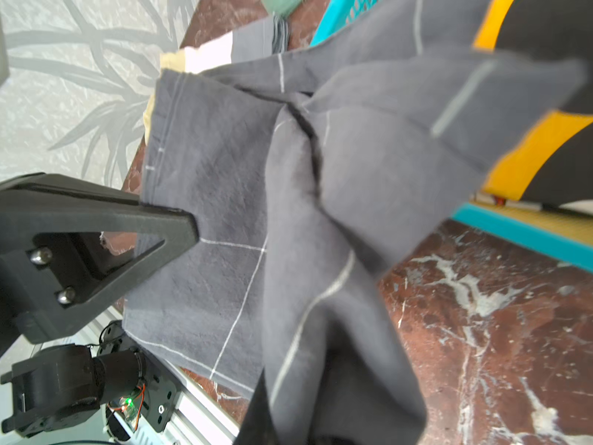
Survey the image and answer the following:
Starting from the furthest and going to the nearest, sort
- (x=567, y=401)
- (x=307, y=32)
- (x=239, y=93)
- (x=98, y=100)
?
1. (x=98, y=100)
2. (x=307, y=32)
3. (x=567, y=401)
4. (x=239, y=93)

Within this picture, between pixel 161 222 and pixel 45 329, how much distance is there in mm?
74

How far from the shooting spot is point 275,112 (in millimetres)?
122

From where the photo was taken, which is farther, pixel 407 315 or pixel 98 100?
pixel 98 100

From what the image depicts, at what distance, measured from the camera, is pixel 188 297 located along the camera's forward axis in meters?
0.141

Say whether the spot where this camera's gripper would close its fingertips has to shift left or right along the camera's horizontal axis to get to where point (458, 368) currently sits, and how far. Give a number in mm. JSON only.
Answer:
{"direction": "right", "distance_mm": 162}

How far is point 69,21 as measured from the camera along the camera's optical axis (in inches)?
18.51

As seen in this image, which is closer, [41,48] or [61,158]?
[41,48]

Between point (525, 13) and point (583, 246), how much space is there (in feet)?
0.700

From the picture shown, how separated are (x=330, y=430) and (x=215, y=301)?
0.097m

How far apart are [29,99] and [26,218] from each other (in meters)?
0.565

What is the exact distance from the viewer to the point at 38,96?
0.467 meters

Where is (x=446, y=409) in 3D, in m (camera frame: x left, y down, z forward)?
(-0.148, 0.173, 0.246)

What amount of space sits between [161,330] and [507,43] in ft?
1.209

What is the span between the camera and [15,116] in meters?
0.452

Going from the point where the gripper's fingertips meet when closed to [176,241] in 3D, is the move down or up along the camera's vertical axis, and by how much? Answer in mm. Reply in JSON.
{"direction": "up", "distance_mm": 42}

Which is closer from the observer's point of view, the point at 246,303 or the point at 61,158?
the point at 246,303

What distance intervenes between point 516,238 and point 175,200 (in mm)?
206

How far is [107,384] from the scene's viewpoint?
1.144 feet

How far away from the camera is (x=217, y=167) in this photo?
0.127 m

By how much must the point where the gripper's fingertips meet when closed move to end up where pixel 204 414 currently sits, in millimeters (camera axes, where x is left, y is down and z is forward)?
(132, 205, 259)

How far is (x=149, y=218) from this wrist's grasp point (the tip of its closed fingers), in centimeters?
9.3

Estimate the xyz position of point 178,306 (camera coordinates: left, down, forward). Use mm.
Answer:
(68, 45, 144)

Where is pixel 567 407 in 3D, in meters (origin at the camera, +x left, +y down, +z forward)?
(-0.232, 0.147, 0.213)

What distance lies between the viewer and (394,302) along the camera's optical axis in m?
0.284

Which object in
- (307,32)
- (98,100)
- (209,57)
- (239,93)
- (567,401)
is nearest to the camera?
(239,93)

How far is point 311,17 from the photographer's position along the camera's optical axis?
0.421 m
